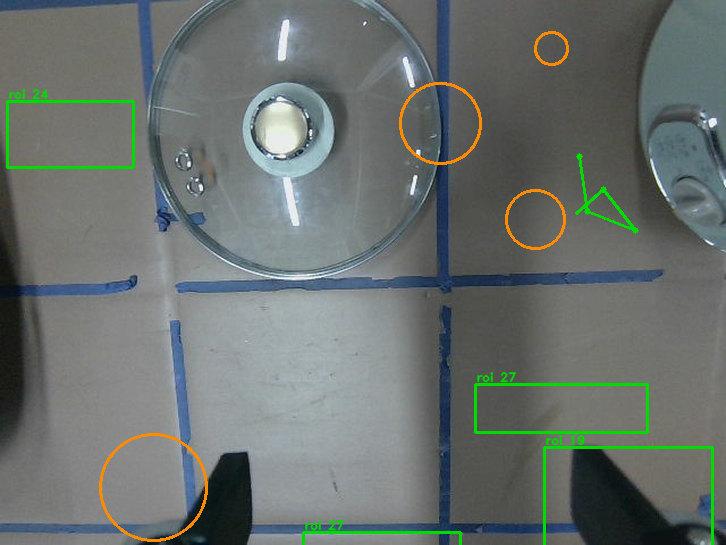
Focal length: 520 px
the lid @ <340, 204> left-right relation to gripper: left
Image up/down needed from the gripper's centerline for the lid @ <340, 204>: up
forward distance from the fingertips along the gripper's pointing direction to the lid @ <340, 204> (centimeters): 29.4
